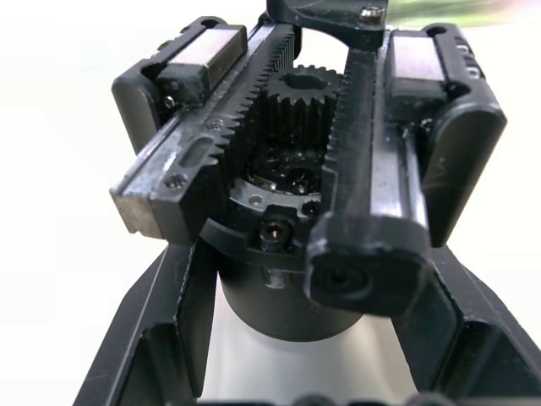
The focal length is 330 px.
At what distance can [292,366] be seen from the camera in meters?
0.09

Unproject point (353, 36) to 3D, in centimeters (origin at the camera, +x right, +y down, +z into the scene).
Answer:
(1.8, -3.4, 7.0)

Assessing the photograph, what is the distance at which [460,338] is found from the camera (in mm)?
60

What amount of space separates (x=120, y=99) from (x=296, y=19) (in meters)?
0.04

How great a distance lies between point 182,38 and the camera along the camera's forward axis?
0.228 ft

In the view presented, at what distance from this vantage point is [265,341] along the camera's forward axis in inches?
3.90

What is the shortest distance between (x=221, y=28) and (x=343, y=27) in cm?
2.6

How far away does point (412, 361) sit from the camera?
0.07 m

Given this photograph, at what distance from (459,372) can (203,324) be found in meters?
0.05

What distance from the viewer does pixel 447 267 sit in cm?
6.7

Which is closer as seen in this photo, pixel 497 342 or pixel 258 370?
pixel 497 342

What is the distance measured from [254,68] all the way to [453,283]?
58 millimetres

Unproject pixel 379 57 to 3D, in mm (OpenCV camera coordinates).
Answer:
(22, -28, 66)

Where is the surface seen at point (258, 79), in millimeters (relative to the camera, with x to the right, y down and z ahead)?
(-2, -24, 67)

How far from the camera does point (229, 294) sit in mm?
88

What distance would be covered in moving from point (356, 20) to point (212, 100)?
3.5cm

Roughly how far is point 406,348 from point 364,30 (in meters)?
0.07

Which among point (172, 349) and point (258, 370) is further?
point (258, 370)

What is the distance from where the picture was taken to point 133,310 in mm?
61

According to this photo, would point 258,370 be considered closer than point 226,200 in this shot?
No

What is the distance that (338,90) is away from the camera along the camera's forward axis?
0.07 meters
